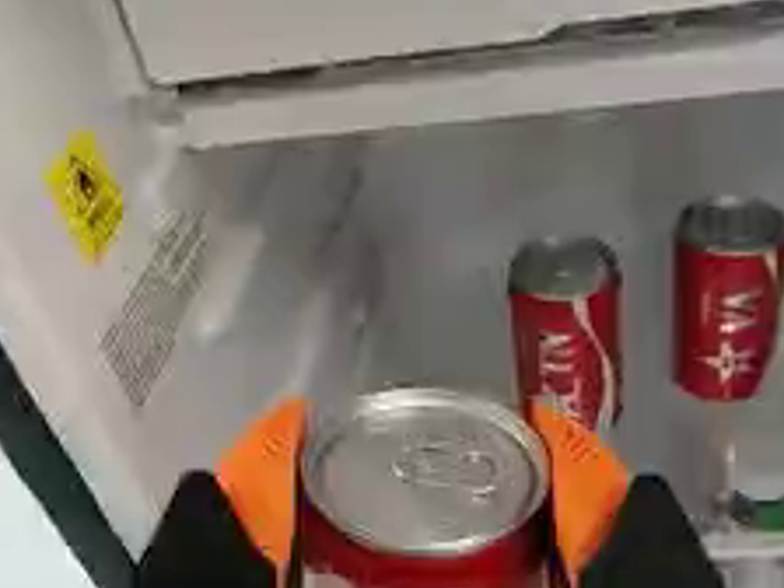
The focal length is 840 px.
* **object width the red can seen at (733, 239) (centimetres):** 5
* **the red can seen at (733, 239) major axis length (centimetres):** 11
